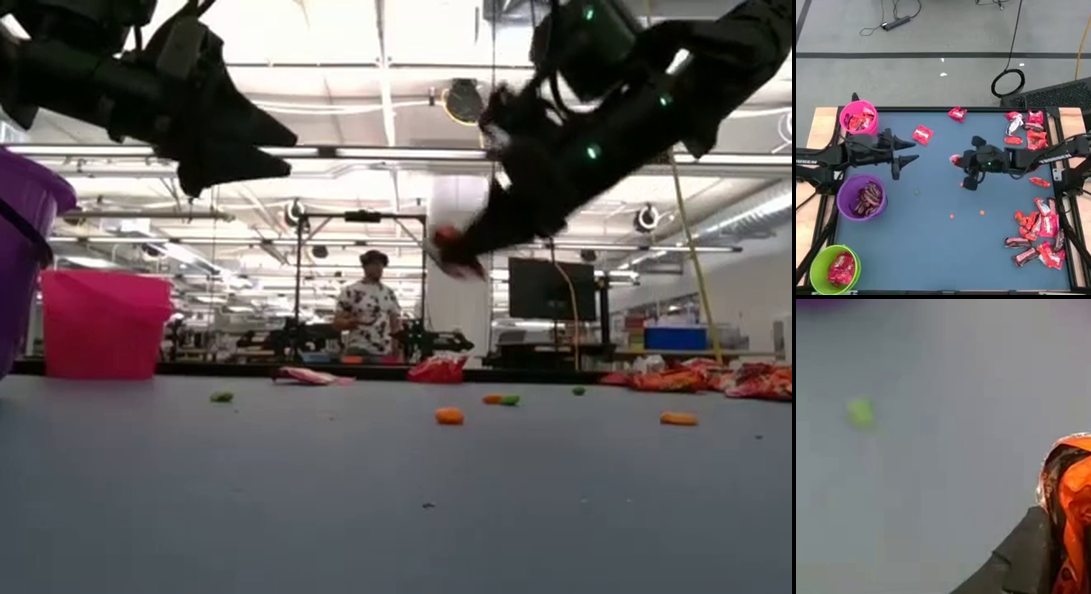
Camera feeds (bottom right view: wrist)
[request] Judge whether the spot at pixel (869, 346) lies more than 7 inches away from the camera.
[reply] yes
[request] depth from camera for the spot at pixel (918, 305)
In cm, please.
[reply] 35.9 centimeters
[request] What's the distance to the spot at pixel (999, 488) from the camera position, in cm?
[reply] 23.8 centimeters
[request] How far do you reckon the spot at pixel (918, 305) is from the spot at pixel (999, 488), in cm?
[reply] 20.5 centimeters
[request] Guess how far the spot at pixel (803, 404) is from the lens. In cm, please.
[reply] 28.5 centimeters
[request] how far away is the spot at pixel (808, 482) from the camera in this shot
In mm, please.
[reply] 246 millimeters
